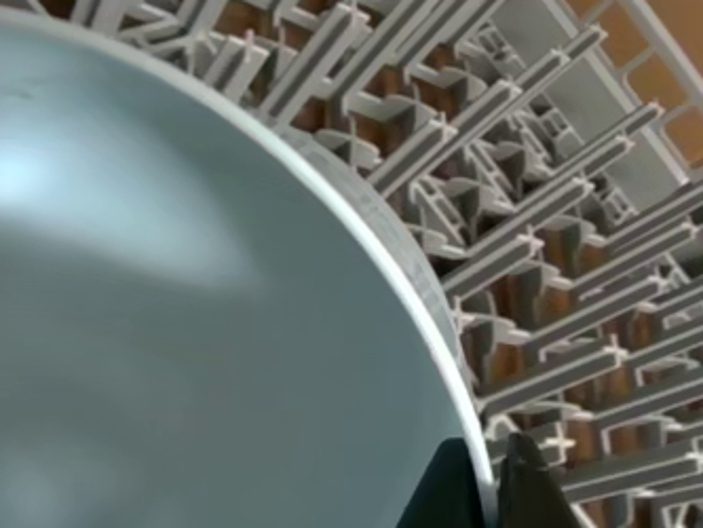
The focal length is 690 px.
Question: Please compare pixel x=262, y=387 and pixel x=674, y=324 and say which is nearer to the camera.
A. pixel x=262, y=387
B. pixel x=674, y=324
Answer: A. pixel x=262, y=387

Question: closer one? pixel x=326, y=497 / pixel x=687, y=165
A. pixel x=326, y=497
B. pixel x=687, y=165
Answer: A. pixel x=326, y=497

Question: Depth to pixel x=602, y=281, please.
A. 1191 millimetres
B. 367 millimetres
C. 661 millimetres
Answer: B. 367 millimetres

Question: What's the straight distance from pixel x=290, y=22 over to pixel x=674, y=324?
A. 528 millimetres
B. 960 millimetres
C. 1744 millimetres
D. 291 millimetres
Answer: D. 291 millimetres

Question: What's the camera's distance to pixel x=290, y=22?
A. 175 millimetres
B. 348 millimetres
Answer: B. 348 millimetres

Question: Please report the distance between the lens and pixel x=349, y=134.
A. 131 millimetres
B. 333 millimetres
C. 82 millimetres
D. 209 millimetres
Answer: B. 333 millimetres

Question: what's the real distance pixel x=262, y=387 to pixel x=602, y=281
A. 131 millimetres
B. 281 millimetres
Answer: B. 281 millimetres

